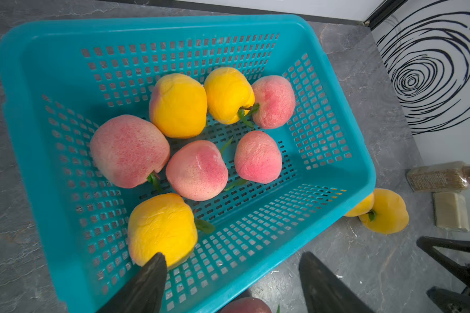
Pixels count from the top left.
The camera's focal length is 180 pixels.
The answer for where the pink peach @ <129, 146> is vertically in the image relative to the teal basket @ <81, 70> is down.
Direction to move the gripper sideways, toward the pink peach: left.
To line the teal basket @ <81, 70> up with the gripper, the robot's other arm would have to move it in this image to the right.
